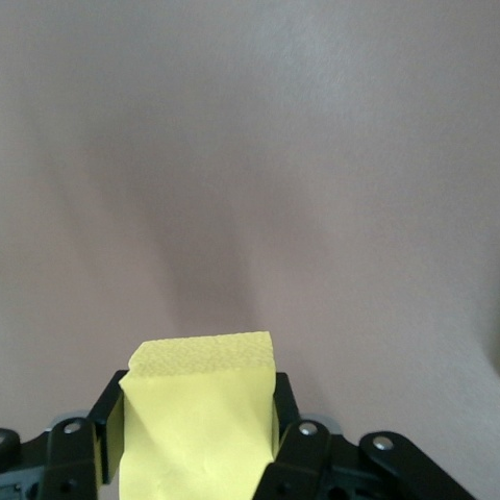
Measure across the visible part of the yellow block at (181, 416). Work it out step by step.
Real size ≈ 4.9 cm
Edges: (124, 416), (275, 416)
Size in pixels = 275 − 124 = 151 px
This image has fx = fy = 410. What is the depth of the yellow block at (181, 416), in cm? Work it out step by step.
Distance = focal length × real size / size in pixels = 410 × 4.9 / 151 = 13.3 cm
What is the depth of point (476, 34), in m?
0.237
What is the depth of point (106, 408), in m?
0.130
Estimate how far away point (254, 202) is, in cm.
28.2
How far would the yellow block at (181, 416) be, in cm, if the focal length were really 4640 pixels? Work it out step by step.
Distance = focal length × real size / size in pixels = 4640 × 4.9 / 151 = 150.6 cm
